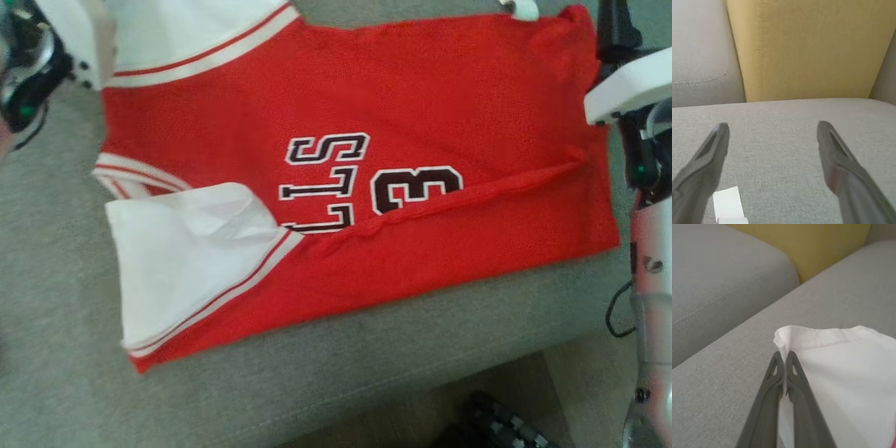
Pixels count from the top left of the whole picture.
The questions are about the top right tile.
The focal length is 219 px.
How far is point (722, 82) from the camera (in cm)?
51.6
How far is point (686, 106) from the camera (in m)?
0.48
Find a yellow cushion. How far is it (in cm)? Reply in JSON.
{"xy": [814, 14], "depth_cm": 38.1}
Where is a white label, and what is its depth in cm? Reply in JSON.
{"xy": [728, 209], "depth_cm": 20.1}
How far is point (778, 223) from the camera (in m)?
0.19
